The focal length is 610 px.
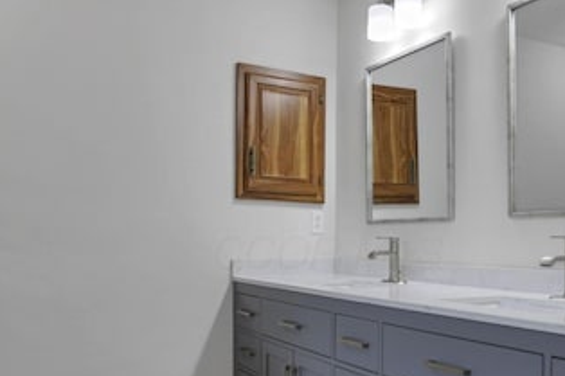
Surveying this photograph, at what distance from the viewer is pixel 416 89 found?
2677 millimetres

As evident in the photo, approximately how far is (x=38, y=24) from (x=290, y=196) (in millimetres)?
1308

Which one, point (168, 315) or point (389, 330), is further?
point (168, 315)

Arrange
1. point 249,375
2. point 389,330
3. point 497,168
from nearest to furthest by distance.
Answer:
point 389,330 < point 497,168 < point 249,375

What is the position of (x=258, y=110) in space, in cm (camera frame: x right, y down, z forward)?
(-11, -36, 301)

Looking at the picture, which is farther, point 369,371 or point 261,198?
point 261,198

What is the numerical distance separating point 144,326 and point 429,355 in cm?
148

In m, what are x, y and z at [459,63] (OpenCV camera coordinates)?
(0.71, -0.49, 2.46)

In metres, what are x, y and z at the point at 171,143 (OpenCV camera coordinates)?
(-0.49, -0.19, 2.82)

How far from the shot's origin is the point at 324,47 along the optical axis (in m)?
3.23

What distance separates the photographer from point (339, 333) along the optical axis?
6.72 ft

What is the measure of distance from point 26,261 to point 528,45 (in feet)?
6.84

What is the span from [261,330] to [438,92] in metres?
1.26

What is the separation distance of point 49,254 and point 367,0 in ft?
6.13

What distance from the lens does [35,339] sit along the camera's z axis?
251cm

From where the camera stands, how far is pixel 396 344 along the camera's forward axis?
5.75ft

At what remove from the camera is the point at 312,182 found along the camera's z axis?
3110mm

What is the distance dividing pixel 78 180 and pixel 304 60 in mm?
1269

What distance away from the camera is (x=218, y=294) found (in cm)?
287

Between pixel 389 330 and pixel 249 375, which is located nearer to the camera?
pixel 389 330

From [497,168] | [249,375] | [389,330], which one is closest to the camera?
[389,330]

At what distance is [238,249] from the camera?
9.58 feet

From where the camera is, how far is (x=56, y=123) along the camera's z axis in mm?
2609
